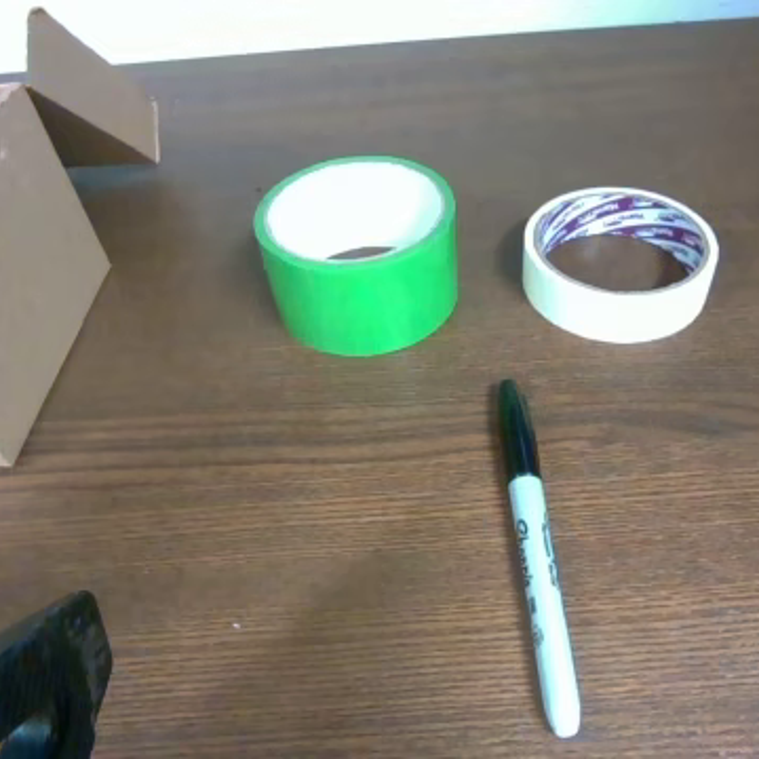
- What distance is the glossy black plastic marker from the robot's fingertips? Tell me briefly.
- Around 5.0 in, I'd say.
